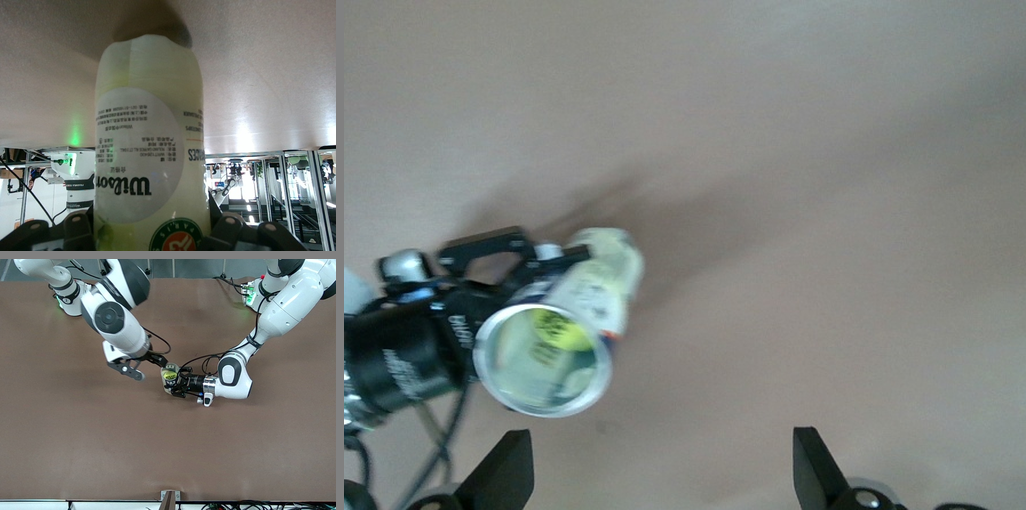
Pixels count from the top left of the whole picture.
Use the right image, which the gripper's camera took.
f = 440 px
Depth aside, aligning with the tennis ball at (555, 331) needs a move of 8.4 centimeters left and 0.2 centimeters up.
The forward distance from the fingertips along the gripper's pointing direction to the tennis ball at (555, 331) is 15.3 centimeters.
